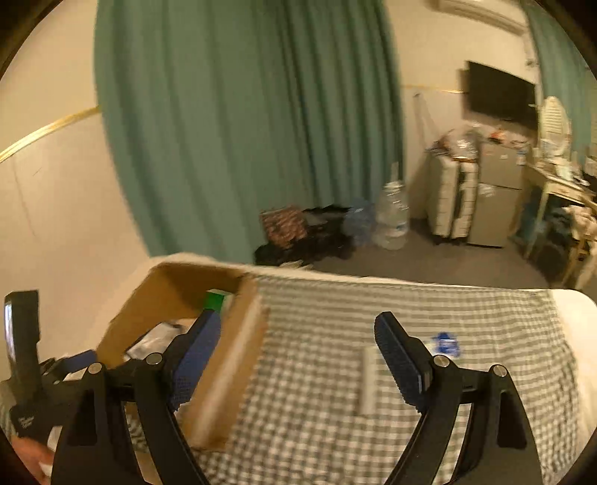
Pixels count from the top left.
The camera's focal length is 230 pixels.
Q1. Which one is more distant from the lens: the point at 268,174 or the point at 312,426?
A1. The point at 268,174.

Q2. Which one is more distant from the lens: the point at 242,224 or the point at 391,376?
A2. The point at 242,224.

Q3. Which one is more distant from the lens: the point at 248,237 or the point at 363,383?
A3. The point at 248,237.

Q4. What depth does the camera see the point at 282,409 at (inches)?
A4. 10.9in.

